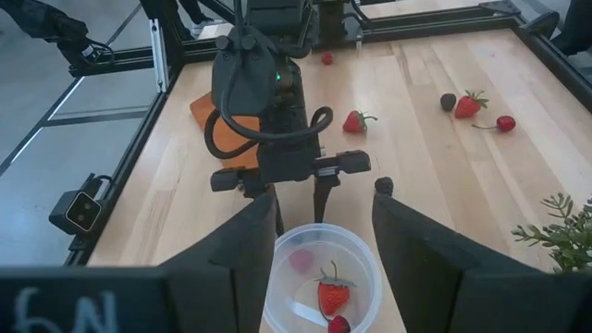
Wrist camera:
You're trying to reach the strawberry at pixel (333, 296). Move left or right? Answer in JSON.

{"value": "right"}

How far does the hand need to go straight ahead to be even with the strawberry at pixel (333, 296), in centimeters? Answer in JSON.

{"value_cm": 14.1}

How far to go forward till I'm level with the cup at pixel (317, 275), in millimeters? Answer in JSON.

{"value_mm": 168}

